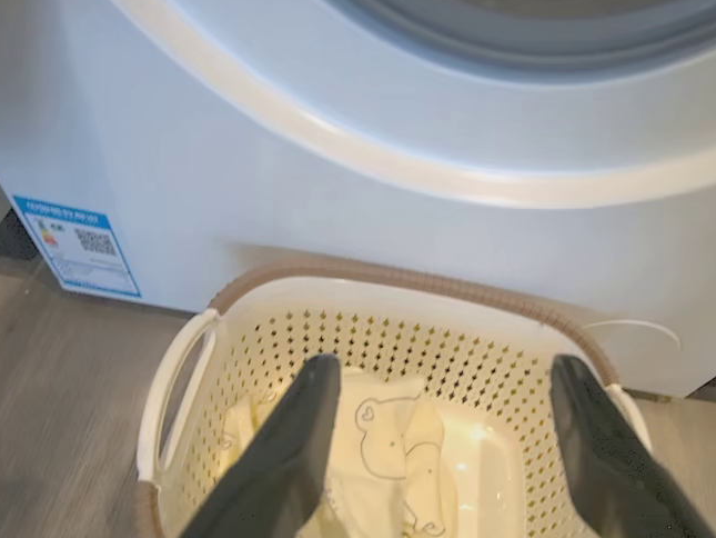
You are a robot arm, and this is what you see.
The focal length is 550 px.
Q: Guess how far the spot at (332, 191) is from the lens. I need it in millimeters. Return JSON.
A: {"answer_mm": 351}
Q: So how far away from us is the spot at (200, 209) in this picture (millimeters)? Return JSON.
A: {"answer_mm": 388}
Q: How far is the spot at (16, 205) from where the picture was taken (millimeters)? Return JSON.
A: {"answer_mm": 423}
